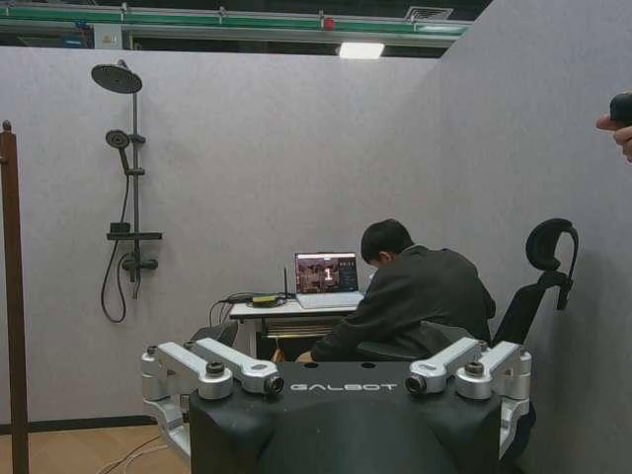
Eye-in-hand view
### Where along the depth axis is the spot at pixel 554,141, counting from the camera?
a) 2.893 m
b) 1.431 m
b

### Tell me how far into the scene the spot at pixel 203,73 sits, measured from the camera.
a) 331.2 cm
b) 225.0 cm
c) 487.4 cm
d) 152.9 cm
b

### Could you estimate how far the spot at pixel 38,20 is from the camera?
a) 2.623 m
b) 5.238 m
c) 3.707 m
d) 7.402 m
c

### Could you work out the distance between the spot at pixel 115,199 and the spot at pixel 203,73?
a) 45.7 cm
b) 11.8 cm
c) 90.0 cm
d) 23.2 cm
c

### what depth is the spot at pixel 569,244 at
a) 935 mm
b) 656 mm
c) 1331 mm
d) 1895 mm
c

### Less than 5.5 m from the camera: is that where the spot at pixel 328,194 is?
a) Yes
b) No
a

